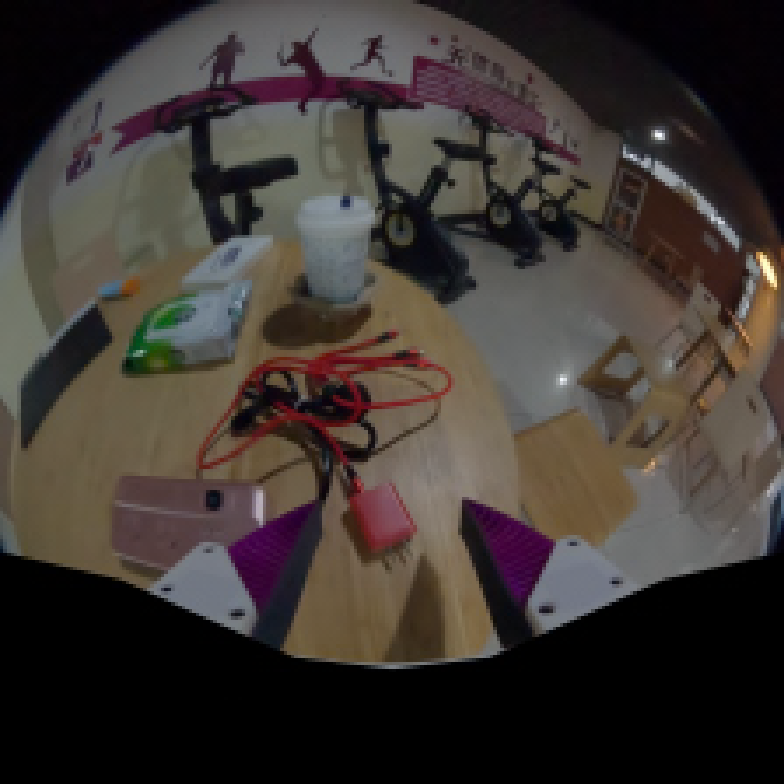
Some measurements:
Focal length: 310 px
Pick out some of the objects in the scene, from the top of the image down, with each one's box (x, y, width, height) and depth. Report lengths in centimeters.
black exercise bike: [340, 80, 136, 224]; 174.4 cm
black exercise bike: [434, 105, 108, 165]; 238.7 cm
white plastic cup: [298, 196, 76, 108]; 28.1 cm
white box: [182, 234, 91, 60]; 43.6 cm
cup coaster: [290, 273, 88, 45]; 34.9 cm
green wet wipes pack: [122, 280, 130, 94]; 30.1 cm
red cable: [196, 329, 259, 165]; 33.5 cm
black cable: [231, 371, 147, 133]; 27.0 cm
pink smartphone: [112, 476, 154, 94]; 17.0 cm
red charger: [350, 483, 66, 70]; 21.0 cm

